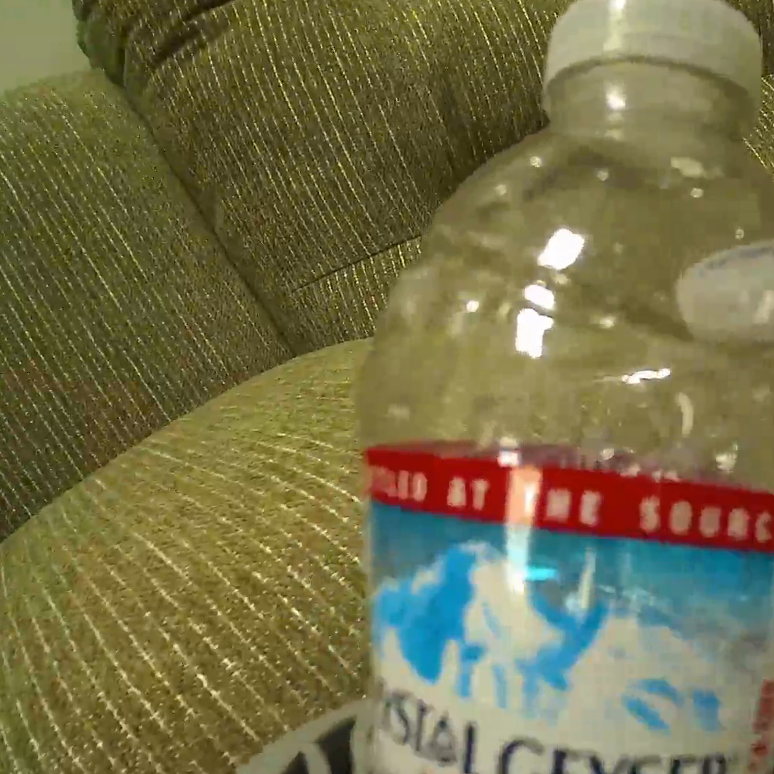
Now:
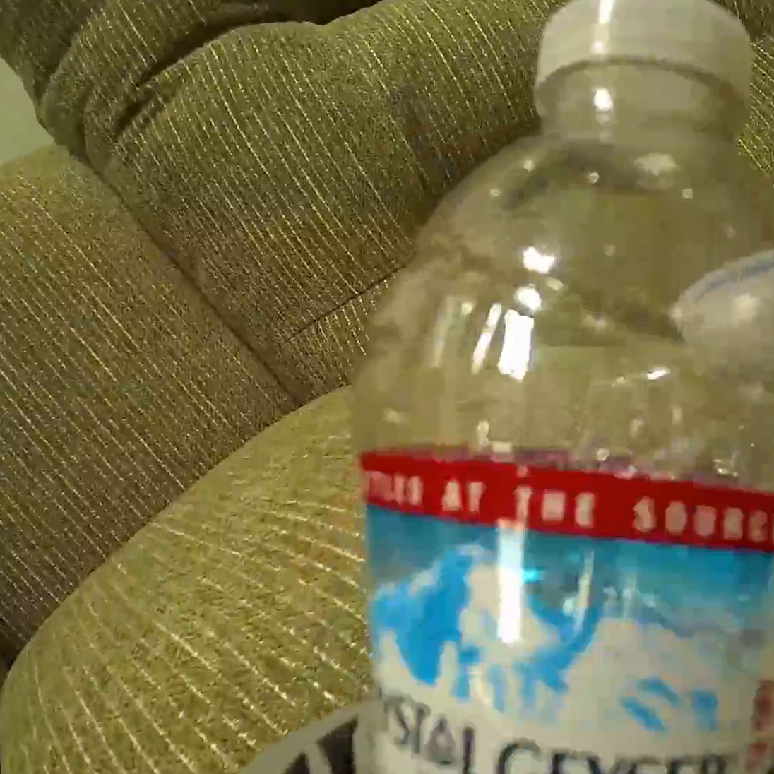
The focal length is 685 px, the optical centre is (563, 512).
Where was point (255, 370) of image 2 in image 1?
[258, 317]
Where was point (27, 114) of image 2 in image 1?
[70, 33]
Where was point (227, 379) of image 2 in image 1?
[229, 322]
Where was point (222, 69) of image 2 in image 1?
[269, 17]
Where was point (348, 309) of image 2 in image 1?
[358, 269]
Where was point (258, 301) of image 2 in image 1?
[271, 249]
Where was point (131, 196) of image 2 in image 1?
[159, 128]
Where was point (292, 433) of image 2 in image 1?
[288, 377]
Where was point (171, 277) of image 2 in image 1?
[187, 213]
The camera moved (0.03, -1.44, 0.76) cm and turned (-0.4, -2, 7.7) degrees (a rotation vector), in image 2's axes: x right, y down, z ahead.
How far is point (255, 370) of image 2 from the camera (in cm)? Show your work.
Match in image 1: (258, 317)
Lens distortion: too large to triangulate
Depth ≈ 56.2 cm
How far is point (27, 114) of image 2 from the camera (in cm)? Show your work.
Match in image 1: (70, 33)
Lens distortion: too large to triangulate
Depth ≈ 66.6 cm
